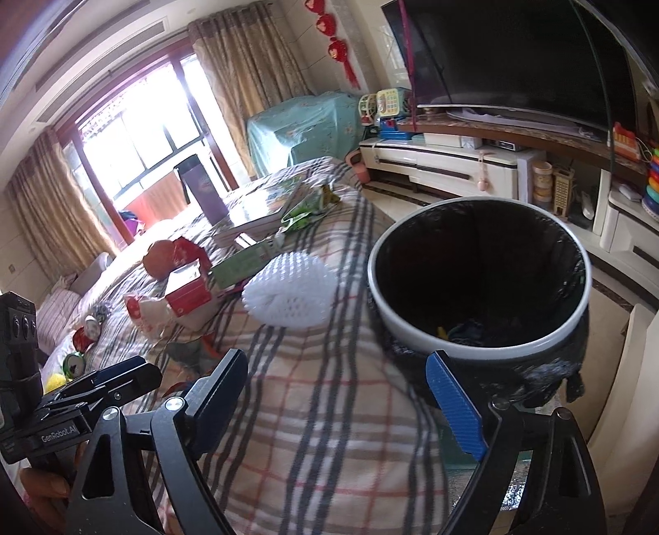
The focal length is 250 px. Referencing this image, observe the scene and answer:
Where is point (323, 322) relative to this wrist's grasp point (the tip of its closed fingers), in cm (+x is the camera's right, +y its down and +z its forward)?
(-1.1, -0.2, 9.0)

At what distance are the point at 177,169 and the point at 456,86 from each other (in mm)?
1291

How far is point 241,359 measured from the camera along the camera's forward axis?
0.344 feet

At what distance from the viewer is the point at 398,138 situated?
51.87 inches

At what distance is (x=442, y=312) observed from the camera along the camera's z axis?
0.29m

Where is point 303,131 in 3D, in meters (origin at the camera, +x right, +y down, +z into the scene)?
(-0.224, -1.085, 1.580)

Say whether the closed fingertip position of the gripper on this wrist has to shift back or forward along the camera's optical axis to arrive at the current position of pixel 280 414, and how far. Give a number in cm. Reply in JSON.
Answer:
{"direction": "forward", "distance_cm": 3.6}

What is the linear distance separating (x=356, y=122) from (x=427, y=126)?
0.70 meters

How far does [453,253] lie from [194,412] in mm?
293

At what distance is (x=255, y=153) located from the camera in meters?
2.07

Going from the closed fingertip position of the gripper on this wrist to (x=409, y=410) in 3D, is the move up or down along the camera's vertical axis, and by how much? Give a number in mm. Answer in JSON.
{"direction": "down", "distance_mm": 48}

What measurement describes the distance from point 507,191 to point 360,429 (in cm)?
108.0

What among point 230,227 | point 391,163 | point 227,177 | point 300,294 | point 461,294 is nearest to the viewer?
point 300,294

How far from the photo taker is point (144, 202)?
2809 mm

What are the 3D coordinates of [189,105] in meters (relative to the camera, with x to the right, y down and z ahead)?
(-1.479, -1.800, 1.790)

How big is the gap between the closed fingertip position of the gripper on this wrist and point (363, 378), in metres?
0.05

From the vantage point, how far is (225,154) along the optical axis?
2.20 m

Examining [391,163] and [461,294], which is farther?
[391,163]

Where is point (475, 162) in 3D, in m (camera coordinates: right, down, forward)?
(0.607, -0.520, 0.889)

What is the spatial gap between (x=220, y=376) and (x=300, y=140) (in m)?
1.80

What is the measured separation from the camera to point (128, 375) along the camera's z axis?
116 mm

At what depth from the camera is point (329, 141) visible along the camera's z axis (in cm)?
157.1

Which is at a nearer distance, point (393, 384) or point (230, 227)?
point (393, 384)

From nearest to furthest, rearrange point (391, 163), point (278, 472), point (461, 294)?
point (278, 472) < point (461, 294) < point (391, 163)

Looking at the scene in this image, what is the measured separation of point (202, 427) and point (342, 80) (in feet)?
7.52

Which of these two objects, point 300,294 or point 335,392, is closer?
point 335,392

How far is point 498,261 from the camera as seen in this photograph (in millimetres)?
258
